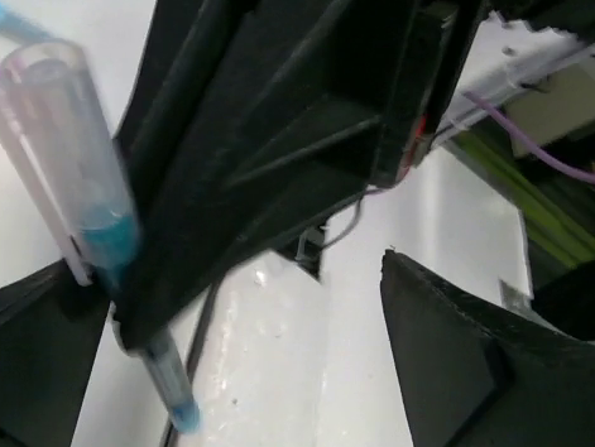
Of the surface at [423, 253] and the surface at [575, 54], the one nearer the lens is the surface at [575, 54].
The camera sees the surface at [123, 302] at a depth of 0.09 m.
Measured from the camera, the surface at [225, 107] is 0.09 m away.
